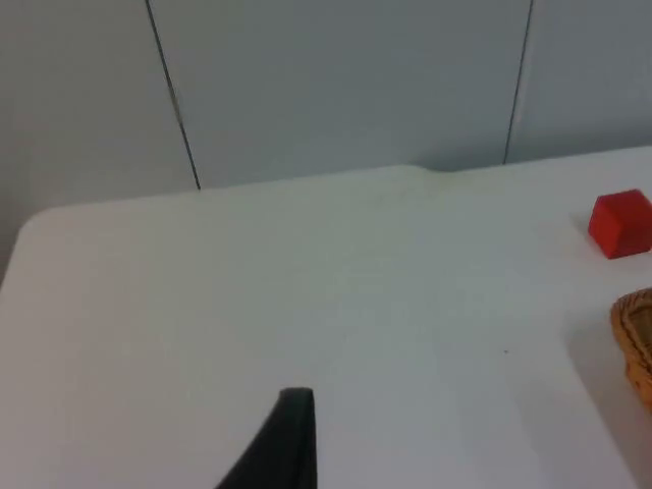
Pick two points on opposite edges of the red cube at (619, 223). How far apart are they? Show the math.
Real span: about 6.8 cm
Endpoints: (619, 193), (619, 257)
Span in pixels = 257 - 193 = 64 px
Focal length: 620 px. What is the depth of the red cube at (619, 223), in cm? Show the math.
Depth = focal length * real span / span in pixels = 620 * 6.8 / 64 = 65.9 cm
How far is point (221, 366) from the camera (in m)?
0.597
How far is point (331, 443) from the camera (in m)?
0.534
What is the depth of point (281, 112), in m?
0.733
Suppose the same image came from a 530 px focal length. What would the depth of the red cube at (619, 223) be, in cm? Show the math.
Depth = focal length * real span / span in pixels = 530 * 6.8 / 64 = 56.3 cm
